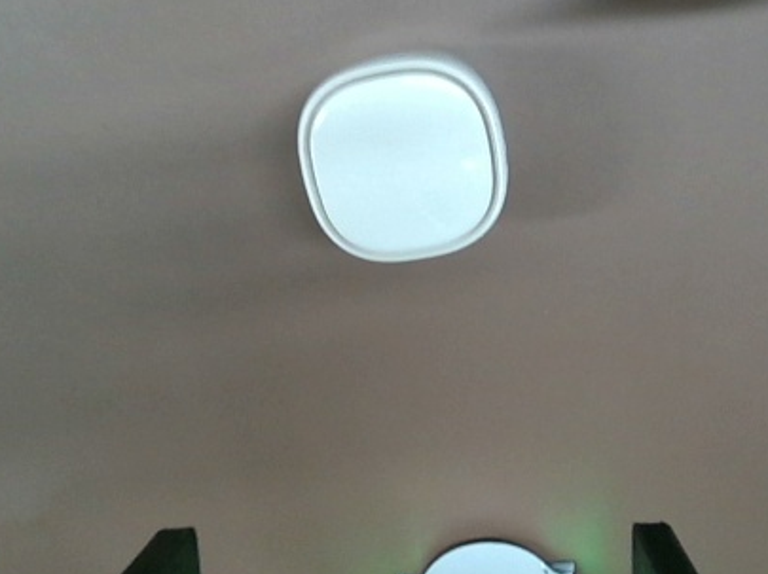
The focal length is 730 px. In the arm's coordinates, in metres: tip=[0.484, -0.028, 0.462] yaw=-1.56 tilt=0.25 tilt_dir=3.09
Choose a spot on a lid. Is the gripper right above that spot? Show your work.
Lid: at (404, 160)
Where the gripper would land: (463, 155)
Error right in the picture ≈ -0.038 m
Error up in the picture ≈ -0.003 m
Picture right, in the arm's axes = (cos(yaw), sin(yaw)) = (cos(-1.56), sin(-1.56)) = (0.011, -1.000)
Picture up, in the arm's axes = (-sin(yaw), cos(yaw)) = (1.000, 0.011)
Move = error right * picture right + error up * picture up = -0.038 * (0.011, -1.000) + (-0.003) * (1.000, 0.011) = (-0.003, 0.038) m
New position = tip + move = (0.484, -0.028) + (-0.003, 0.038) = (0.481, 0.010) m
Distance to move = sqrt((-0.003)^2 + 0.038^2) = 0.038 m
Lined up (within 0.02 m)? 0.038 >= 0.02, so no
